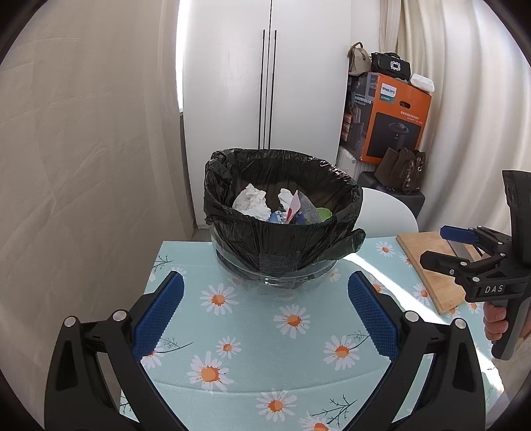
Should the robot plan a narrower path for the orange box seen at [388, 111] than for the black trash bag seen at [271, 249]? No
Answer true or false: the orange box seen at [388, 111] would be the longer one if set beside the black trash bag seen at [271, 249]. True
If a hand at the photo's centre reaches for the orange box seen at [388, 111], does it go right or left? Right
